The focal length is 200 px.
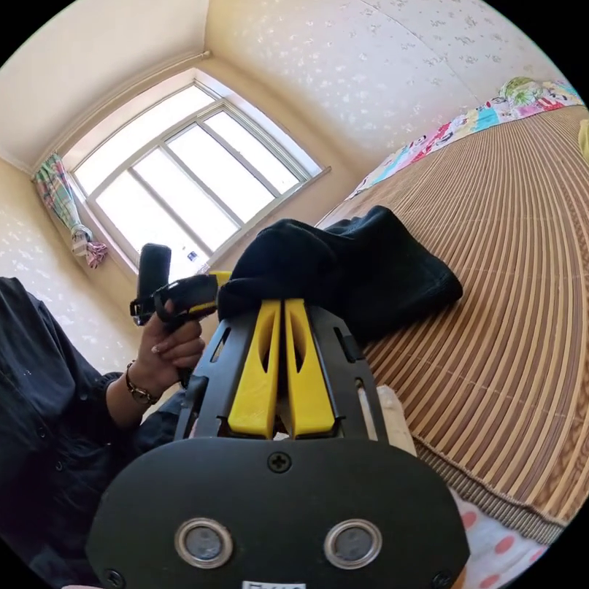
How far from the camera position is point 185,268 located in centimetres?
160.3

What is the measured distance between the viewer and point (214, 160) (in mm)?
1681

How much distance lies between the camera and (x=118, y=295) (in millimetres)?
1308

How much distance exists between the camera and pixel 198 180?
161.3cm

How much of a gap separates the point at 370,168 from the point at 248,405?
7.297ft

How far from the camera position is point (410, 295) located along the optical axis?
160mm

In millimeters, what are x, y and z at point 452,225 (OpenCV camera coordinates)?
(209, -92, 218)

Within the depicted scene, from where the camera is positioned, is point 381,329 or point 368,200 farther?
point 368,200

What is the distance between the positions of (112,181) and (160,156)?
54.4 centimetres

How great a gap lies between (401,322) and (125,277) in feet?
6.221

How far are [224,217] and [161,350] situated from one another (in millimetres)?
1756

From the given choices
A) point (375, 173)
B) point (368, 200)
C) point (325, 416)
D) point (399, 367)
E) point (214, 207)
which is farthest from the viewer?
point (214, 207)

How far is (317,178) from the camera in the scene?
5.786 ft

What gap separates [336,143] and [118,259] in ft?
7.582

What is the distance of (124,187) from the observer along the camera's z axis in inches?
54.27

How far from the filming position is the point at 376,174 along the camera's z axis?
1.153 meters

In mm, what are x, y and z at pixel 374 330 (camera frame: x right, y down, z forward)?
(69, 31, 169)

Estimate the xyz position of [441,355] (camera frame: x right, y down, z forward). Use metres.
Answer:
(0.102, 0.040, 0.117)

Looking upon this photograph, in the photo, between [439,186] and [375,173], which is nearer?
[439,186]

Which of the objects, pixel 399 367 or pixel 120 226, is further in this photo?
pixel 120 226

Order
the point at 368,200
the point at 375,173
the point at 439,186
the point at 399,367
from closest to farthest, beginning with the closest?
the point at 399,367, the point at 439,186, the point at 368,200, the point at 375,173

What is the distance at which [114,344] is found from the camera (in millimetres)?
993

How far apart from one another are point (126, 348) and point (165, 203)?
1.288 metres
